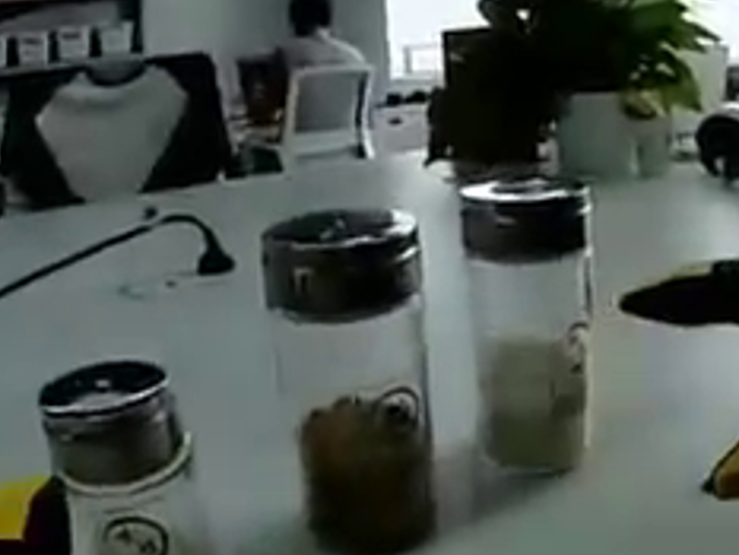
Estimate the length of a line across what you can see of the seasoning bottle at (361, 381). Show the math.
Real size: about 4.9 cm
Edges: (280, 386), (423, 378)
Size in pixels = sqrt((423 - 280)^2 + (386 - 378)^2) = 143 px
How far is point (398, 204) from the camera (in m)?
0.89
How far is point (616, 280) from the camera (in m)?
0.52
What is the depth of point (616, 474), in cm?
26.4
